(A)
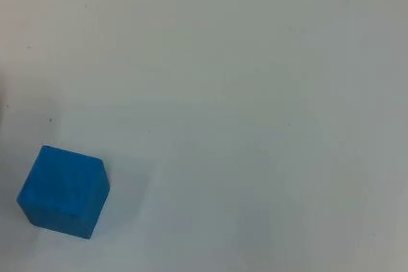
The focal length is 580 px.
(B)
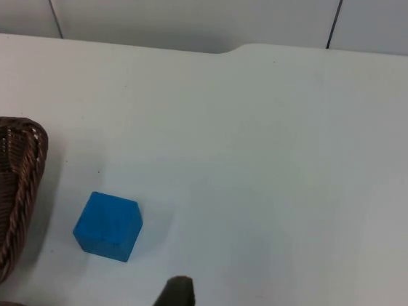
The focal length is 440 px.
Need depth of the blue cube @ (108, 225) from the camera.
0.434 meters
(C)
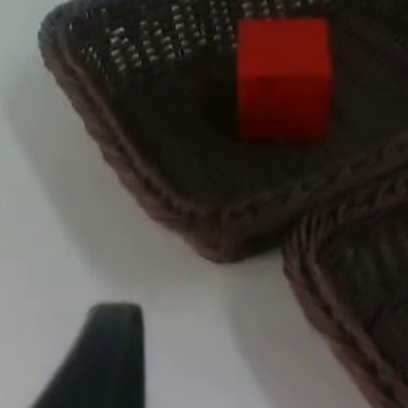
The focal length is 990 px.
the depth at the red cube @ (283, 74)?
0.522 meters
